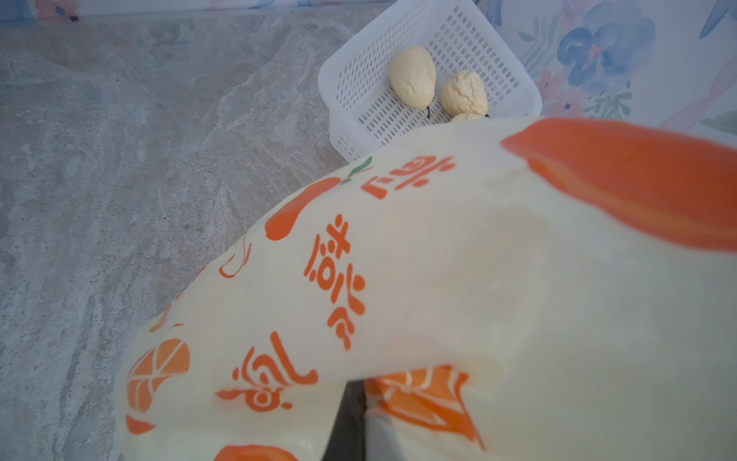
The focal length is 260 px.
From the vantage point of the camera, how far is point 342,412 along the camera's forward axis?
7.0 cm

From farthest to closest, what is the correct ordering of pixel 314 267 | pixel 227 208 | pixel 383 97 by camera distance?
pixel 383 97
pixel 227 208
pixel 314 267

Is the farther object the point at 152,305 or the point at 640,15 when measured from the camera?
the point at 640,15

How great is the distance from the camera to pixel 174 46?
31.6 centimetres

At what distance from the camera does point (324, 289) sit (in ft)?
0.358

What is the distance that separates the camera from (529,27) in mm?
570

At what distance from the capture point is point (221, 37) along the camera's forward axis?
34.4cm

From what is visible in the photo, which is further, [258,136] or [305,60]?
[305,60]

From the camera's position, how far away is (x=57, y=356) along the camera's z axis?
22.0 cm

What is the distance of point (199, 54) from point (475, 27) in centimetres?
42.0

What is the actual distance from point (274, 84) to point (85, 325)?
0.325m

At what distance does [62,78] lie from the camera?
26.3 cm

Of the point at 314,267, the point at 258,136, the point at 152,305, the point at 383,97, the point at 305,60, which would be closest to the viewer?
the point at 314,267

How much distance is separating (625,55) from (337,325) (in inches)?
28.31

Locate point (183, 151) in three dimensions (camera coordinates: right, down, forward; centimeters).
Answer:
(-20.5, -8.9, 29.4)

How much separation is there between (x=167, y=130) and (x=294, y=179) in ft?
0.480

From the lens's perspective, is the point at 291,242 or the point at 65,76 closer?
the point at 291,242

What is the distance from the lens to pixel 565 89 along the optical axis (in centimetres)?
56.5

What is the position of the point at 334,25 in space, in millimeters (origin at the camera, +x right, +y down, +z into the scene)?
(-48, -326, 428)

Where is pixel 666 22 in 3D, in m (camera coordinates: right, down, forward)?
(0.511, -0.335, 0.435)

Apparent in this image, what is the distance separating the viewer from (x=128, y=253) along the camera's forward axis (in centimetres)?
25.4

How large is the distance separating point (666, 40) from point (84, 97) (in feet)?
2.778

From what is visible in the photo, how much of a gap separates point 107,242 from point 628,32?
0.841 metres
